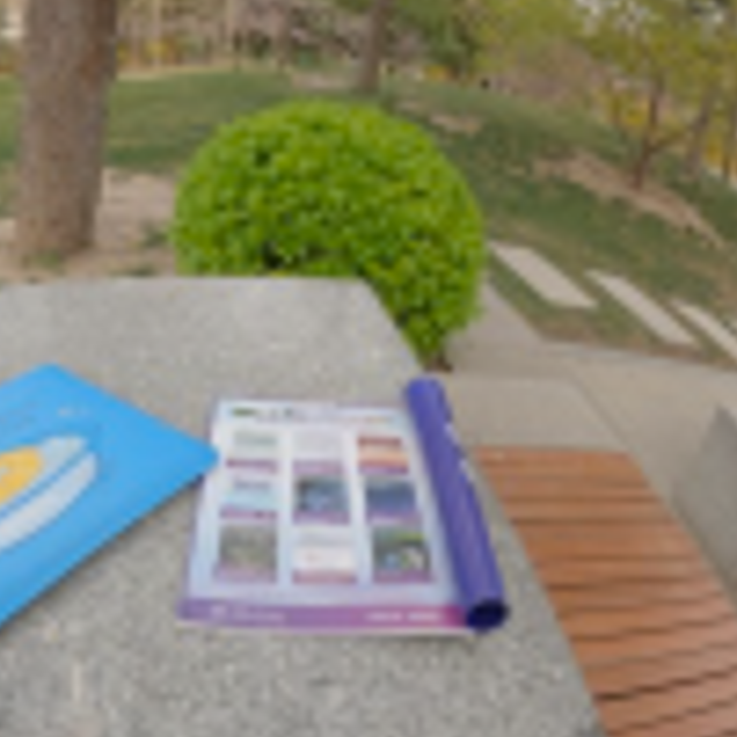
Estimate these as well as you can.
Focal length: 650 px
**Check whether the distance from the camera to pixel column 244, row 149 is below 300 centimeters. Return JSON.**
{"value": true}

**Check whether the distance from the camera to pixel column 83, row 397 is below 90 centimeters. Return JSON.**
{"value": true}

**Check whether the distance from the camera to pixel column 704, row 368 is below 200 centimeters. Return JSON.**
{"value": false}

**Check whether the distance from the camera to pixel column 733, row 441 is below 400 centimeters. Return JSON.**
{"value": true}

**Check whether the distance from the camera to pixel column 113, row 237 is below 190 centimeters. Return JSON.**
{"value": false}

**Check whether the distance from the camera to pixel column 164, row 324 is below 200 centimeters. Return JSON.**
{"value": true}

